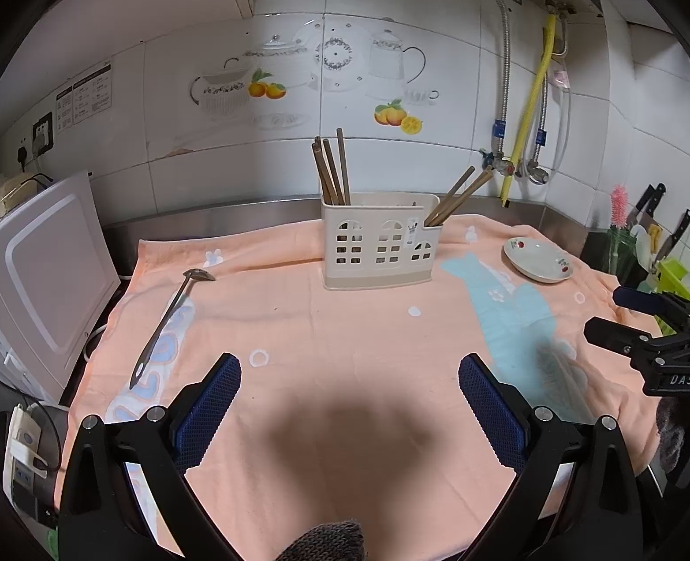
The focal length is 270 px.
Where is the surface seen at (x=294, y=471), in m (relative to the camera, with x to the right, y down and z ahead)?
(-0.048, 0.178, 0.205)

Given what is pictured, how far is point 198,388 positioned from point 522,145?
71.8cm

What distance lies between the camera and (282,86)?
0.369m

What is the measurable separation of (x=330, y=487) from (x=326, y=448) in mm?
42

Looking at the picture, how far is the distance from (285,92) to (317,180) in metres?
0.180

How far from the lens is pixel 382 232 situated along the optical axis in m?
0.395

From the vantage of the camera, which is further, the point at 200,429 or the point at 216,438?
the point at 216,438

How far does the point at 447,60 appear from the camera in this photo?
379mm

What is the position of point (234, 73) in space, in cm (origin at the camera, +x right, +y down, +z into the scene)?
(-18.9, -35.0, 33.3)

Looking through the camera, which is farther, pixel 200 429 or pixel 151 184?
pixel 151 184

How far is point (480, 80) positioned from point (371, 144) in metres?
0.301

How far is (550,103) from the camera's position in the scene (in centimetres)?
44.3

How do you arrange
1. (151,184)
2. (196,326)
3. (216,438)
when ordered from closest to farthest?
(216,438), (196,326), (151,184)

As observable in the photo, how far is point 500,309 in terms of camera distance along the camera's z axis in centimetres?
41.0

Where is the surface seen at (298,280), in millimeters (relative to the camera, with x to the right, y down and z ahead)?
(-80, 0, 460)

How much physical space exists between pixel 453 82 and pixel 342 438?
0.624 metres

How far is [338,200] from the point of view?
1.182ft

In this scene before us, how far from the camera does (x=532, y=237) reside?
581 mm

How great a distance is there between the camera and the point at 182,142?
1.239ft

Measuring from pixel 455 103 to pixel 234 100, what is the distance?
0.427 metres

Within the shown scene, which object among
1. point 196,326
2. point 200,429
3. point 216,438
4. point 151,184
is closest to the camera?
point 200,429

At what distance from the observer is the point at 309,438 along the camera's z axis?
236mm

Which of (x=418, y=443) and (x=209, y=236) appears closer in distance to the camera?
(x=418, y=443)
